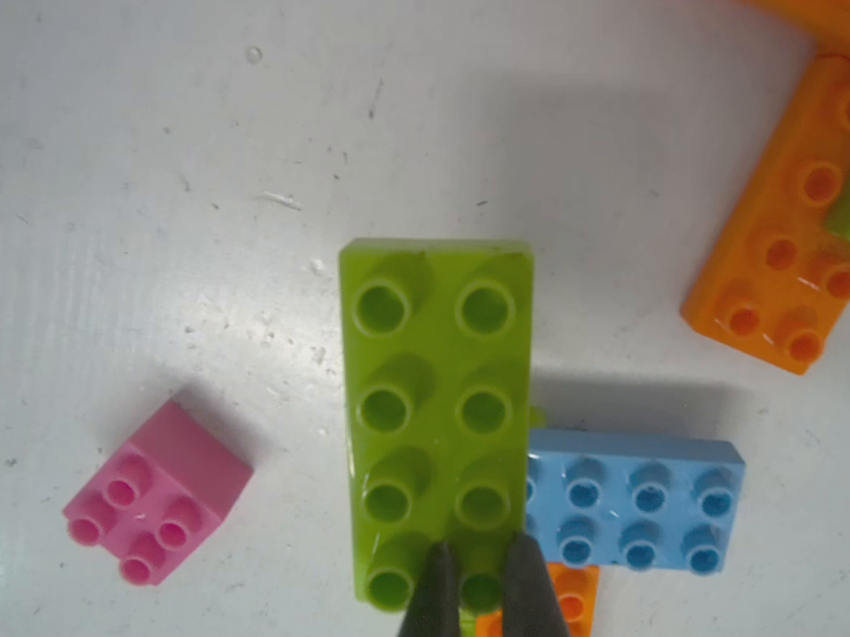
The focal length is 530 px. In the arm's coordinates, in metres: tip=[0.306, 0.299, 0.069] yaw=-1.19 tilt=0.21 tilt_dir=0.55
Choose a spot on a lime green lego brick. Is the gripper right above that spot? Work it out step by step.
Lime green lego brick: pixel (436, 414)
Where the gripper would land: (452, 558)
Gap right in the picture ~ -0.003 m
Gap up in the picture ~ 0.028 m
Picture right, in the arm's axes = (cos(yaw), sin(yaw)) = (cos(-1.19), sin(-1.19)) = (0.372, -0.928)
Picture up, in the arm's axes = (-sin(yaw), cos(yaw)) = (0.928, 0.372)
Move = gap right * picture right + gap up * picture up = -0.003 * (0.372, -0.928) + 0.028 * (0.928, 0.372) = (0.025, 0.013) m
New position = tip + move = (0.306, 0.299) + (0.025, 0.013) = (0.331, 0.312) m
Distance to move = sqrt(0.025**2 + 0.013**2) = 0.028 m
Lined up (within 0.02 m)? 0.028 >= 0.02, so no
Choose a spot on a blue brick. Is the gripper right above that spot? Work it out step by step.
Blue brick: pixel (633, 509)
Where the gripper would land: (452, 558)
Gap right in the picture ~ 0.046 m
Gap up in the picture ~ -0.019 m (measured parallel to the ground, though from here the point appears above the landing spot)
Picture right, in the arm's axes = (cos(yaw), sin(yaw)) = (cos(-1.19), sin(-1.19)) = (0.372, -0.928)
Picture up, in the arm's axes = (-sin(yaw), cos(yaw)) = (0.928, 0.372)
Move = gap right * picture right + gap up * picture up = 0.046 * (0.372, -0.928) + (-0.019) * (0.928, 0.372) = (-0.001, -0.050) m
New position = tip + move = (0.306, 0.299) + (-0.001, -0.050) = (0.305, 0.249) m
Distance to move = sqrt((-0.001)**2 + (-0.050)**2) = 0.050 m
Lined up (within 0.02 m)? 0.050 >= 0.02, so no
